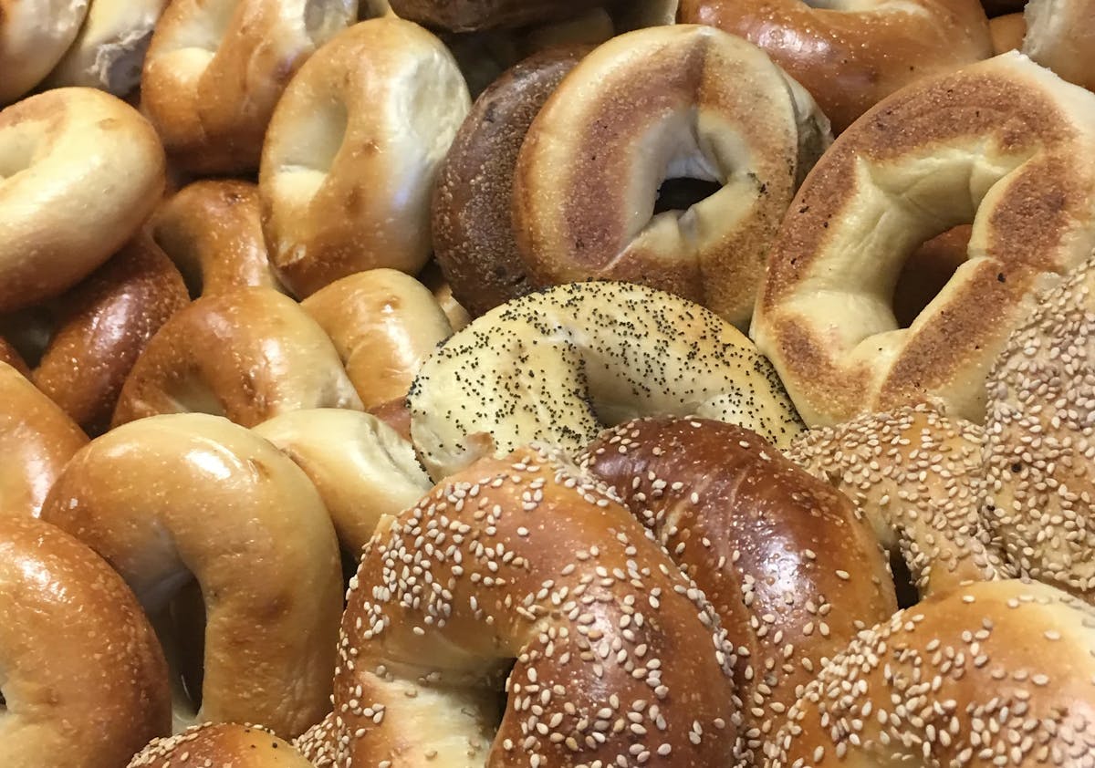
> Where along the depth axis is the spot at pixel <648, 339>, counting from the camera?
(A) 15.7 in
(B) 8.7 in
(A) 15.7 in
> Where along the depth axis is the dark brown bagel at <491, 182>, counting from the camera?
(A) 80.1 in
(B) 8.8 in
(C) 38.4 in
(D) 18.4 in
(D) 18.4 in
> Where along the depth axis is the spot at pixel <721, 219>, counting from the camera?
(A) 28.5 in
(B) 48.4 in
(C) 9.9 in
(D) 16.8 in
(D) 16.8 in
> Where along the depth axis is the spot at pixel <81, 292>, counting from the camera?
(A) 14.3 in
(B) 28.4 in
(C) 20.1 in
(C) 20.1 in
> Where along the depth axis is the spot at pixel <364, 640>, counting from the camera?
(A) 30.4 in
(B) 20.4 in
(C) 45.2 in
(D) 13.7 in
(D) 13.7 in
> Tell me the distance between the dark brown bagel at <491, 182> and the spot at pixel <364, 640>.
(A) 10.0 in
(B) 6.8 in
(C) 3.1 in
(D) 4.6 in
(B) 6.8 in
